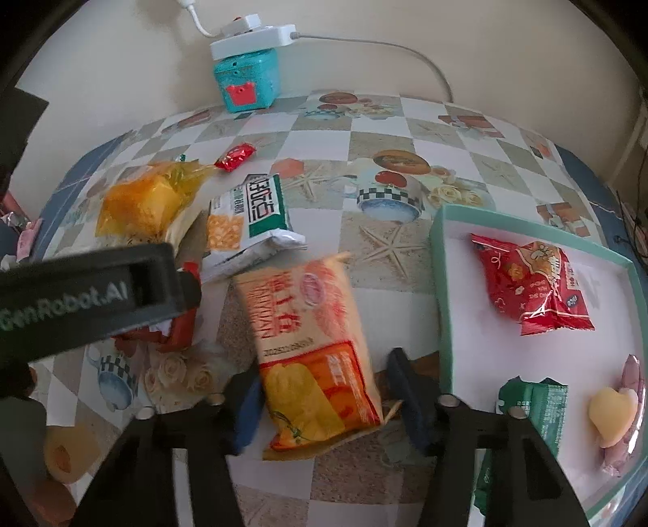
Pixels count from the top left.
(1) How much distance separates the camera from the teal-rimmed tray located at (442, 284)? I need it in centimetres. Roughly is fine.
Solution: 13 cm
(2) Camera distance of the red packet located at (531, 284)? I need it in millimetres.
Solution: 101 mm
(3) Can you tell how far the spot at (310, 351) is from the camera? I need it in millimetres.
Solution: 100 mm
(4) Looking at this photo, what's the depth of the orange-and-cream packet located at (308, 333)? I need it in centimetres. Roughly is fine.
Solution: 10 cm
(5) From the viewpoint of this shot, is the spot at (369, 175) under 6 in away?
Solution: nope
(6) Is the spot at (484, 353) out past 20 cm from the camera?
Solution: nope
